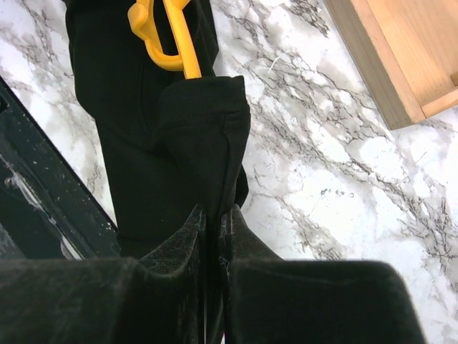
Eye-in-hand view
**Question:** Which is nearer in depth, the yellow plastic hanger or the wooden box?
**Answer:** yellow plastic hanger

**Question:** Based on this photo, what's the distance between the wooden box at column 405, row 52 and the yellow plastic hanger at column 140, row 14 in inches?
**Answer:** 14

